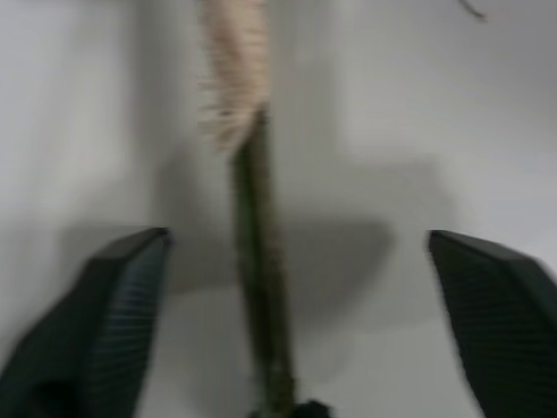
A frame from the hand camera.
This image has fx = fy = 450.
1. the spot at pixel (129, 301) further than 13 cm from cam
no
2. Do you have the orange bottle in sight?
no
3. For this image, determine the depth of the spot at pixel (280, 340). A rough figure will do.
The spot at pixel (280, 340) sits about 10 cm away.
